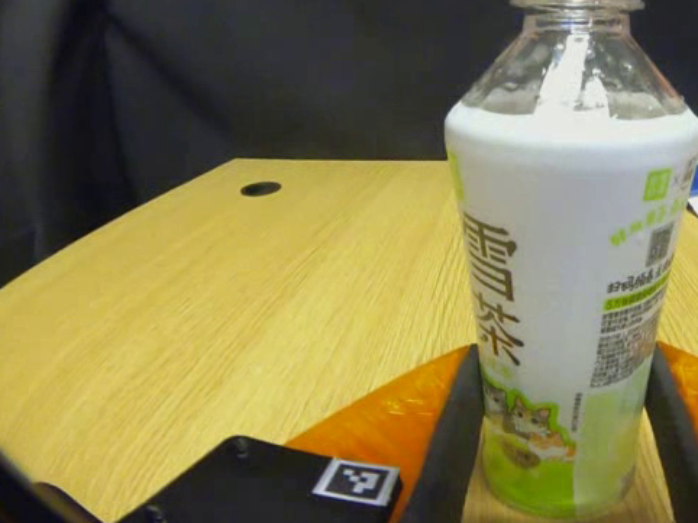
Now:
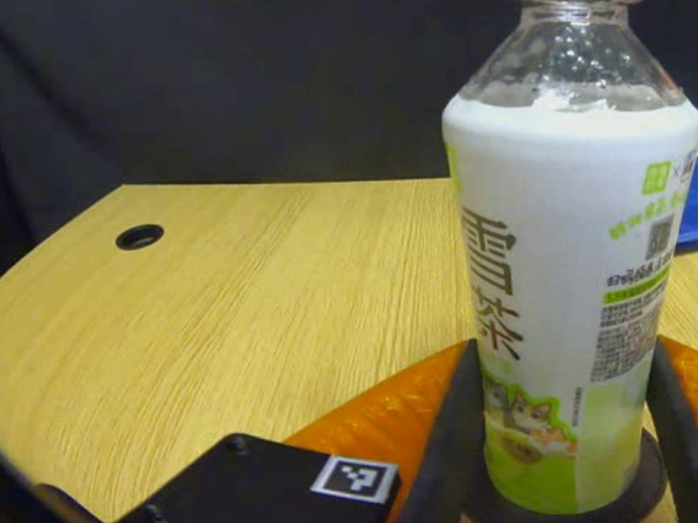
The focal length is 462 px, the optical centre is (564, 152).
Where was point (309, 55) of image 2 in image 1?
[394, 67]
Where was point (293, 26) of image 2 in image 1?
[382, 44]
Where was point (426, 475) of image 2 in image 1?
on the gripper
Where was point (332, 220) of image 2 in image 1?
[410, 188]
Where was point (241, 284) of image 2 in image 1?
[342, 221]
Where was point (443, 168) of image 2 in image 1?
hidden
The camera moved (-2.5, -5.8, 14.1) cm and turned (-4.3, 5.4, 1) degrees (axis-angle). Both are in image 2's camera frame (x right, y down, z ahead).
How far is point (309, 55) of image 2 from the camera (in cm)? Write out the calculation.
Match in image 1: (394, 67)
Lens distortion: too large to triangulate
Depth ≈ 42.6 cm
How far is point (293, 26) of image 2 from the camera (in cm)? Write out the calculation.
Match in image 1: (382, 44)
Lens distortion: too large to triangulate
Depth ≈ 41.0 cm
